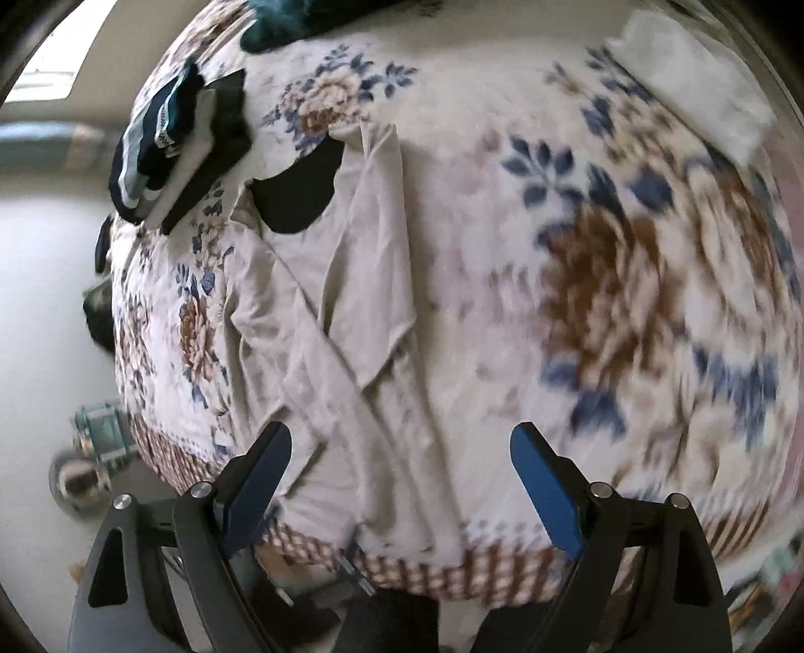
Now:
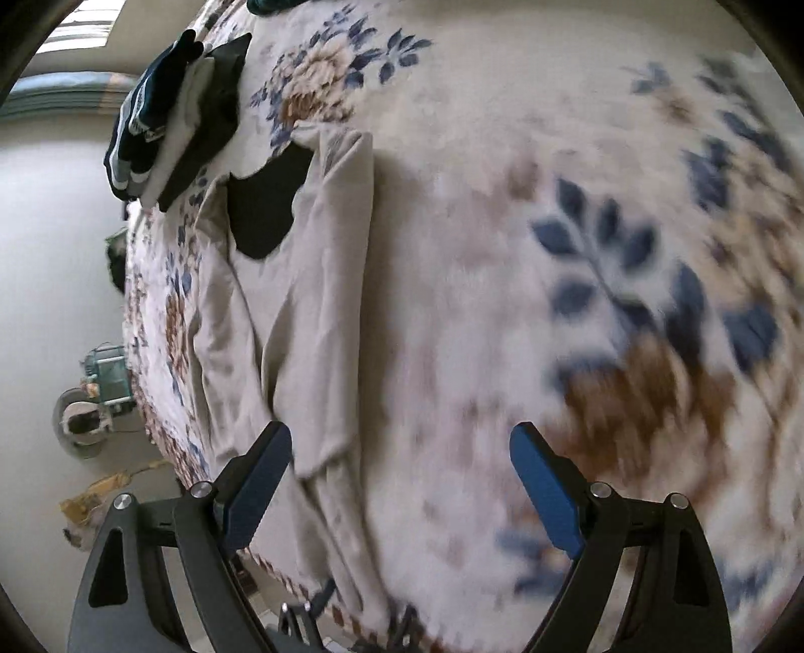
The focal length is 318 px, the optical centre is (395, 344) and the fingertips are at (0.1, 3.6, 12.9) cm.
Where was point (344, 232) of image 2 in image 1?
[391, 181]
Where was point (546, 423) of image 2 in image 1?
[542, 268]
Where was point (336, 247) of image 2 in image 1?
[387, 191]
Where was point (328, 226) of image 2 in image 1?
[379, 178]
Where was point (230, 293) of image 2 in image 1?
[272, 263]
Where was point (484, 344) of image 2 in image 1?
[491, 234]
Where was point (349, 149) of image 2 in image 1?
[386, 132]
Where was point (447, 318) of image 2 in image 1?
[464, 225]
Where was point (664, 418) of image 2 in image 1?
[615, 247]
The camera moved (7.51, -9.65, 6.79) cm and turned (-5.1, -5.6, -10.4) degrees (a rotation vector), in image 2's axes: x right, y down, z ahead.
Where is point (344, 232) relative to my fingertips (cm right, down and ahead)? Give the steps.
In image 1: (391, 181)
Lens distortion: small
Corrected for the turn = (391, 181) rotated by (5.1, 5.6, 10.4) degrees = (457, 147)
Disparity in x = 457 - 344 = 113 px
Pixels from centre = 457 - 395 = 62 px
Depth = (focal length * move right - pixels from centre * move ahead) / disparity = (318 * 7.51 - 62 * 6.79) / 113 = (2388.18 - 420.98) / 113 = 1967.2 / 113 = 17.4 cm
Right of the camera ~ -3.0 cm
Down from the camera ~ -6.5 cm
From the fingertips = (right, down, depth) - fingertips = (-3.0, -6.5, 17.4) - (0.1, 3.6, 12.9) = (-3.1, -10.1, 4.5) cm
Between the fingers? no
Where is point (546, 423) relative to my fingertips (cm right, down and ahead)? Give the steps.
In image 1: (542, 268)
Lens distortion: too large to triangulate
Depth by eye ~ 14.8 cm
Right of the camera ~ 7.8 cm
Down from the camera ~ 4.1 cm
From the fingertips = (right, down, depth) - fingertips = (7.8, 4.1, 14.8) - (0.1, 3.6, 12.9) = (7.7, 0.5, 1.9) cm
Between the fingers? no
